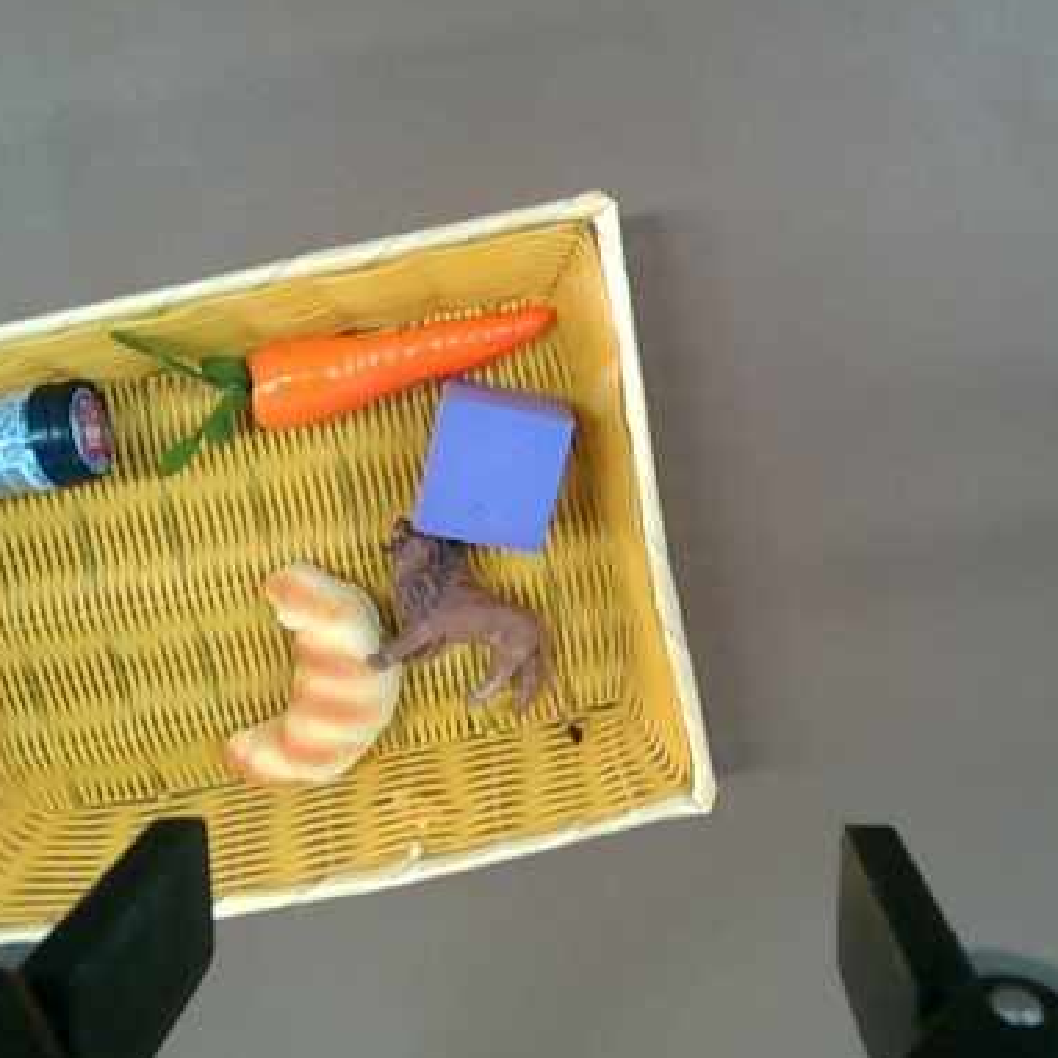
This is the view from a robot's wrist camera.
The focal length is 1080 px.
Q: From where this photo was taken, how far away is the purple block at (499, 447), in cm? A rough figure will do.
A: 47 cm
Q: 10 cm of clearance, enough for the purple block at (499, 447)?
A: Yes
Q: Need depth of the striped croissant toy at (344, 702) from the camera. [cm] A rough figure will do.
A: 52 cm
